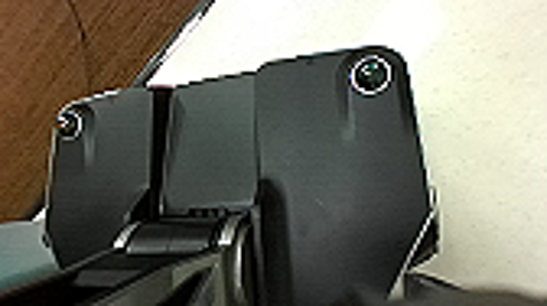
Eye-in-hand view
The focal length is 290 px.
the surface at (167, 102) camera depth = 0.526 m
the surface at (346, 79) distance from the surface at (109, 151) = 0.411 m
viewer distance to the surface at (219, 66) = 0.754 m
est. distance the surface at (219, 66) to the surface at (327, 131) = 0.443 m
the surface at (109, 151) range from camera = 0.510 m
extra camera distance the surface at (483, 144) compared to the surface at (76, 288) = 0.367 m
